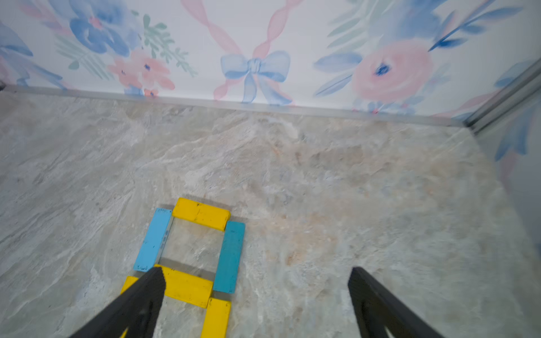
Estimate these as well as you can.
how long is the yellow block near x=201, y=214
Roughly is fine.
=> 9 centimeters.
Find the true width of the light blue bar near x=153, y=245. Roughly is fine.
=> 3 centimeters.
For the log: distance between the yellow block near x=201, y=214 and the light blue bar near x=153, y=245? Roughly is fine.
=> 8 centimeters.
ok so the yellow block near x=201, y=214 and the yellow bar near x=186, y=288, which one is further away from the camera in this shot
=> The yellow block.
